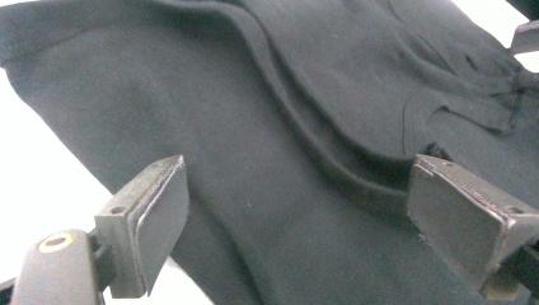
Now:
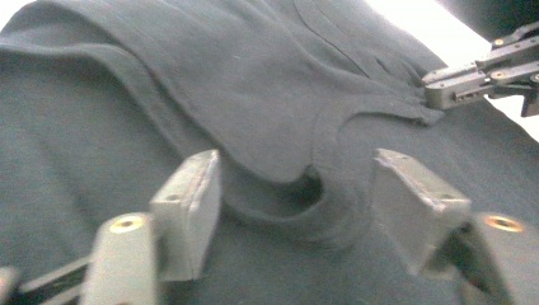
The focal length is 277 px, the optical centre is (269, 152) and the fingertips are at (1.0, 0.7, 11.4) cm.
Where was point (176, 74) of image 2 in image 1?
[287, 42]
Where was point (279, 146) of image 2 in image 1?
[373, 128]
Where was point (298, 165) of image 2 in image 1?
[391, 150]
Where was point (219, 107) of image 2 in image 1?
[320, 81]
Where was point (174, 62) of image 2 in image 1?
[287, 32]
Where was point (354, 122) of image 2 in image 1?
[439, 116]
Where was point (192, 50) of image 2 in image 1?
[301, 23]
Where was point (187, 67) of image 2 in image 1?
[296, 38]
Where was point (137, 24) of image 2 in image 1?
out of view
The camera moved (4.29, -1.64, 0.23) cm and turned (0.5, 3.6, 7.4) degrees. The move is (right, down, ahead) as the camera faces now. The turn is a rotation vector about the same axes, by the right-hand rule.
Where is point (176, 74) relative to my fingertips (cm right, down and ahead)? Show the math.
In image 1: (287, 42)
Lens distortion: small
Without the rotation = (287, 42) rotated by (-0.5, -3.6, -7.4) degrees = (255, 45)
Shift in x = 255 − 176 = 79 px
Pixels from centre = 255 − 269 = -14 px
Depth = (focal length × move right − pixels from centre × move ahead) / shift = (277 × 4.29 − (-14) × 0.23) / 79 = (1188.33 − (-3.22)) / 79 = 1191.55 / 79 = 15.1 cm
Right of the camera = (x − centre x) × depth / focal length = (176 − 269) × 15.1 / 277 = -5.1 cm
Down from the camera = (y − centre y) × depth / focal length = (74 − 152) × 15.1 / 277 = -4.3 cm
From the fingertips = (right, down, depth) − fingertips = (-5.1, -4.3, 15.1) − (1.0, 0.7, 11.4) = (-6.1, -5.0, 3.7) cm
Between the fingers? no
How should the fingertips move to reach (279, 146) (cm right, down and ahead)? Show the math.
In image 1: (373, 128)
Lens distortion: small
Without the rotation = (373, 128) rotated by (-0.5, -3.6, -7.4) degrees = (350, 119)
Shift in x = 350 − 279 = 71 px
Pixels from centre = 350 − 269 = 81 px
Depth = (focal length × move right − pixels from centre × move ahead) / shift = (277 × 4.29 − 81 × 0.23) / 71 = (1188.33 − 18.63) / 71 = 1169.7 / 71 = 16.5 cm
Right of the camera = (x − centre x) × depth / focal length = (279 − 269) × 16.5 / 277 = 0.6 cm
Down from the camera = (y − centre y) × depth / focal length = (146 − 152) × 16.5 / 277 = -0.4 cm
From the fingertips = (right, down, depth) − fingertips = (0.6, -0.4, 16.5) − (1.0, 0.7, 11.4) = (-0.4, -1.1, 5.1) cm
Between the fingers? no
